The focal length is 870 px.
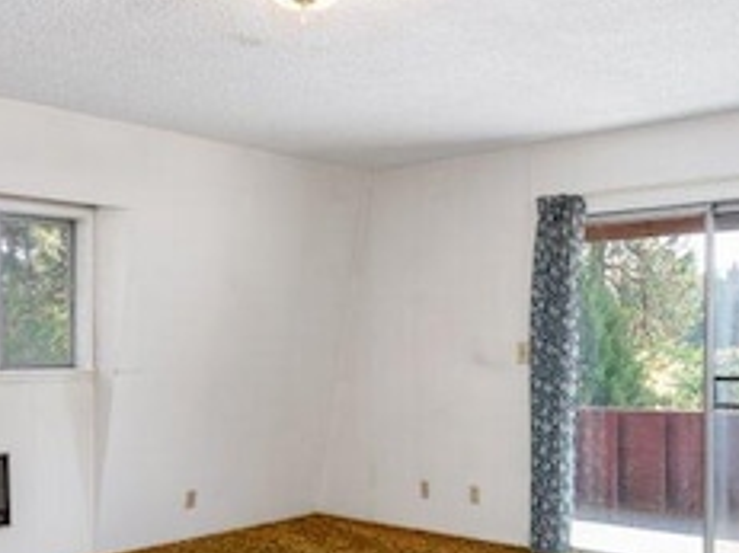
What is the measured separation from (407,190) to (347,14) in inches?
111

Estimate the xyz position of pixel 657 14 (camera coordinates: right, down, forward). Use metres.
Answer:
(1.10, -0.98, 3.30)

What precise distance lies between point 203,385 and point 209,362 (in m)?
0.15

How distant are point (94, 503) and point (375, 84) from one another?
115 inches

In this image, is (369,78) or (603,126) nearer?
(369,78)

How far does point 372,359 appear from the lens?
6.22 metres

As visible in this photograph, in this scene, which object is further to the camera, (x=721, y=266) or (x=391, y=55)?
(x=721, y=266)

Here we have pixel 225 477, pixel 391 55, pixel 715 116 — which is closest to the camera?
pixel 391 55

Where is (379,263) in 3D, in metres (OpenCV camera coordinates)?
(0.09, -0.07, 6.29)

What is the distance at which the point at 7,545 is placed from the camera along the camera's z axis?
15.6 feet

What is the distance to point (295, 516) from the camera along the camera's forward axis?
615cm

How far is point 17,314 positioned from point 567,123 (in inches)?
130

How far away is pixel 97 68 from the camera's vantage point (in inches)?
164

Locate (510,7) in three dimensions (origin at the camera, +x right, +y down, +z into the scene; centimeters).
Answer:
(53, -98, 329)

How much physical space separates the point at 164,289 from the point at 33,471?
1.28 meters

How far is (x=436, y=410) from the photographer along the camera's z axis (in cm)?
581

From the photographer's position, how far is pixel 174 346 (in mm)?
5467

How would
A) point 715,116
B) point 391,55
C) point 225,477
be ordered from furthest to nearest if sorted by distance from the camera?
point 225,477 → point 715,116 → point 391,55

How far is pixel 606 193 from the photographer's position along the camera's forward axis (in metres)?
5.16

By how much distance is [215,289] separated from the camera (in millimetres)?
5648

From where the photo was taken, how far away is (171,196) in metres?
5.40

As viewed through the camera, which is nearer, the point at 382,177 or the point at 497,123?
the point at 497,123

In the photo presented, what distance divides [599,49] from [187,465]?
11.7 feet
